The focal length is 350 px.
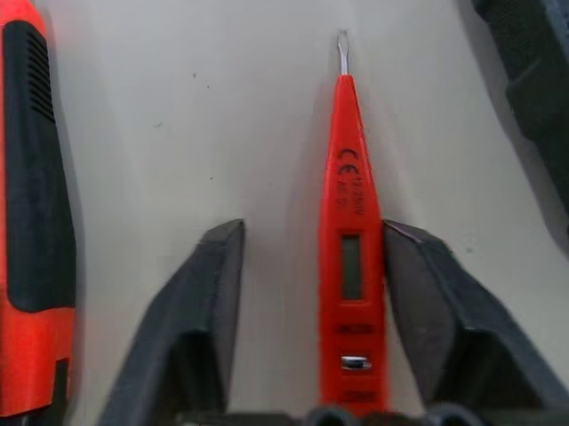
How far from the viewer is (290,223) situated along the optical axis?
10.5cm

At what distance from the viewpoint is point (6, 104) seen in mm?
98

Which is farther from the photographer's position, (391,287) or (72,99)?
(72,99)

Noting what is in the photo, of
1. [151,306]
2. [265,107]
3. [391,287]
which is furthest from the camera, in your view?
[265,107]

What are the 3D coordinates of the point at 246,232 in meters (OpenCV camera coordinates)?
(-0.011, 0.006, 0.105)

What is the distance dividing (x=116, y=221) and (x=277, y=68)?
0.070 meters

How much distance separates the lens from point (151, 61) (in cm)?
11.4

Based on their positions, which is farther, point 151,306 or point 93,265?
point 93,265

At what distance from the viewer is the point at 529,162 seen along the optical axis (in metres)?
0.105

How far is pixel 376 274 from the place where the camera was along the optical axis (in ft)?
0.303

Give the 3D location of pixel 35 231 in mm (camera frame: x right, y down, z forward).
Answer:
(-67, 5, 93)

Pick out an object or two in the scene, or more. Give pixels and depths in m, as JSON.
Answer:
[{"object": "orange-and-black utility knife", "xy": [31, 222], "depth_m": 0.092}]

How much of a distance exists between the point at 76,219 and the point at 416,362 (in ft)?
0.339

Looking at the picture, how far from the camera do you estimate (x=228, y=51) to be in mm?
113

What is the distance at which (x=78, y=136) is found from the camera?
4.39 inches

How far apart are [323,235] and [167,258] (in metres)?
0.047

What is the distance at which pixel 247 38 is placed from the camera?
0.113 metres

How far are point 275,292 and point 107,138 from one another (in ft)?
0.238
